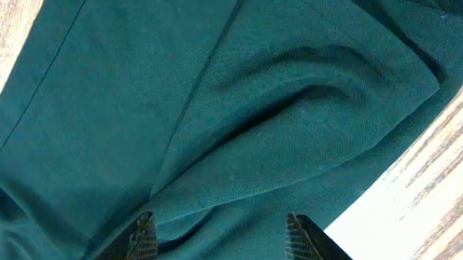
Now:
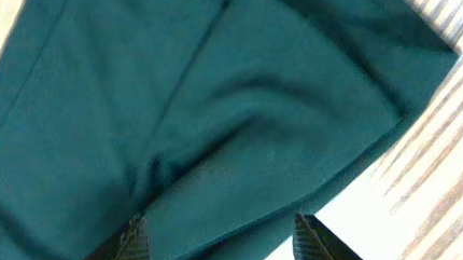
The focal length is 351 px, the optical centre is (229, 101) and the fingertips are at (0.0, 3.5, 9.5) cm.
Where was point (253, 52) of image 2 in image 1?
[283, 25]
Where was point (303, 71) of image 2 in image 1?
[336, 41]
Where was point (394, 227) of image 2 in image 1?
[417, 216]
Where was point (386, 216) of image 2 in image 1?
[408, 206]
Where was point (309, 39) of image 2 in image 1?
[341, 9]
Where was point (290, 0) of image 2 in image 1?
out of view
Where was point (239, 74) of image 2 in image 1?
[270, 49]
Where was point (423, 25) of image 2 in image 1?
out of view
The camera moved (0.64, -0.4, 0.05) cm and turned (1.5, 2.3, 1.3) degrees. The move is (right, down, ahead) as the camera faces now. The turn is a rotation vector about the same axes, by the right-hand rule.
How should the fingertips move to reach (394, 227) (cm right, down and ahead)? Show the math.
Same point in image 1: (417, 216)
Lens distortion: small
Corrected for the turn = (417, 216) rotated by (-1.5, -2.3, -1.3) degrees = (403, 220)
Parallax in x = 403 - 394 = 9 px, too small to triangulate
Estimated depth ≈ 21.5 cm
Right of the camera = (x - centre x) · depth / focal length = (394 - 229) · 21.5 / 351 = 10.1 cm
Down from the camera = (y - centre y) · depth / focal length = (227 - 101) · 21.5 / 351 = 7.7 cm
Offset = (right, down, depth) - fingertips = (10.1, 7.7, 21.5) - (0.0, 3.5, 9.5) = (10.1, 4.2, 12.0) cm
Between the fingers? no
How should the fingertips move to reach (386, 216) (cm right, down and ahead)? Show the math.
Same point in image 1: (408, 206)
Lens distortion: small
Corrected for the turn = (408, 206) rotated by (-1.5, -2.3, -1.3) degrees = (394, 210)
Parallax in x = 394 - 386 = 8 px, too small to triangulate
Estimated depth ≈ 21.5 cm
Right of the camera = (x - centre x) · depth / focal length = (386 - 229) · 21.5 / 351 = 9.6 cm
Down from the camera = (y - centre y) · depth / focal length = (216 - 101) · 21.5 / 351 = 7.0 cm
Offset = (right, down, depth) - fingertips = (9.6, 7.0, 21.5) - (0.0, 3.5, 9.5) = (9.6, 3.5, 12.0) cm
Between the fingers? no
